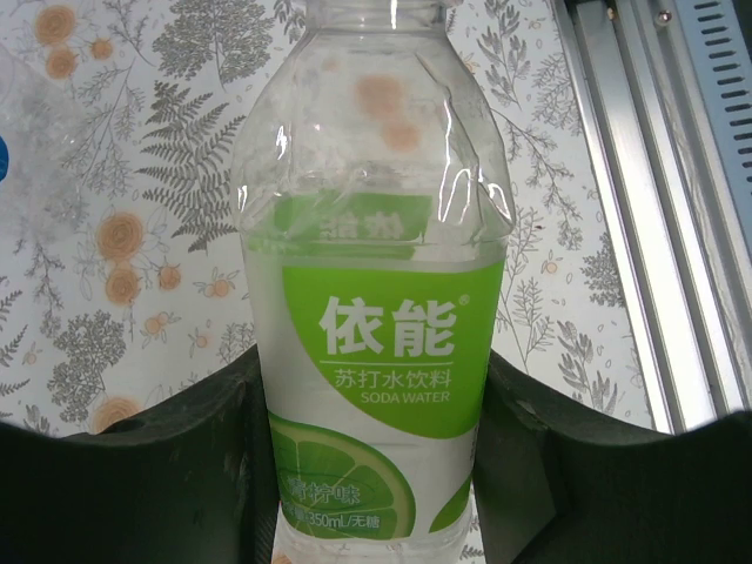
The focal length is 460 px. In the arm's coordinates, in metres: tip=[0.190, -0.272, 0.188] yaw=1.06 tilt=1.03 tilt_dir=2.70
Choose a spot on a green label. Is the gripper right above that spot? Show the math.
Green label: pixel (397, 340)
Going straight down, the gripper lands at: (375, 340)
Gap right in the image ≈ 0.011 m
Gap up in the image ≈ -0.002 m
Image right, in the arm's axes = (cos(yaw), sin(yaw)) = (cos(1.06), sin(1.06)) = (0.489, 0.872)
Image up, in the arm's axes = (-sin(yaw), cos(yaw)) = (-0.872, 0.489)
Move = gap right × image right + gap up × image up = 0.011 × (0.489, 0.872) + (-0.002) × (-0.872, 0.489) = (0.007, 0.009) m
Target = tip + move = (0.190, -0.272) + (0.007, 0.009) = (0.197, -0.263) m
Length of the move = √(0.007² + 0.009²) = 0.011 m
Lined up (within 0.02 m)? 0.011 < 0.02, so yes
